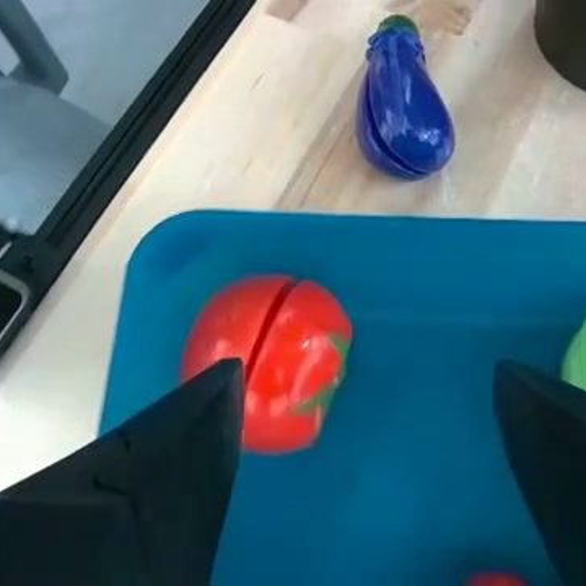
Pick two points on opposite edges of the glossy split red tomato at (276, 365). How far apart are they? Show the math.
Actual span ≈ 4.4 cm
Opposite edges: (190, 331), (334, 388)
Span in pixels = √((334 - 190)² + (388 - 331)²) = 155 px
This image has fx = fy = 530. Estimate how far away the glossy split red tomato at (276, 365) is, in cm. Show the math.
Distance from the camera = focal length × actual span / span in pixels = 530 × 4.4 / 155 = 15.0 cm
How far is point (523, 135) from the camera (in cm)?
22.1
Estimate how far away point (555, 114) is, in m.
0.224
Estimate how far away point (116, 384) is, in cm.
13.0
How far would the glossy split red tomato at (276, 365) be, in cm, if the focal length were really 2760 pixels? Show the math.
Distance from the camera = focal length × actual span / span in pixels = 2760 × 4.4 / 155 = 78.3 cm
